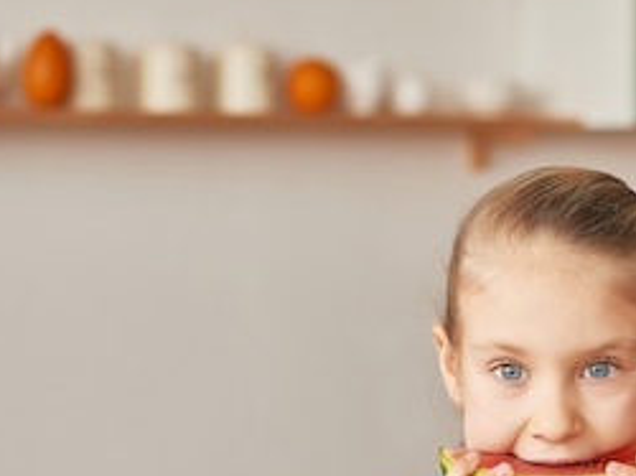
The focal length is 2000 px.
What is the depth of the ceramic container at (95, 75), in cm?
363.5
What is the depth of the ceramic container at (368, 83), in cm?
391.4
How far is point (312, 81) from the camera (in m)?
3.830
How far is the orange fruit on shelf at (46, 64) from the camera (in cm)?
355.7
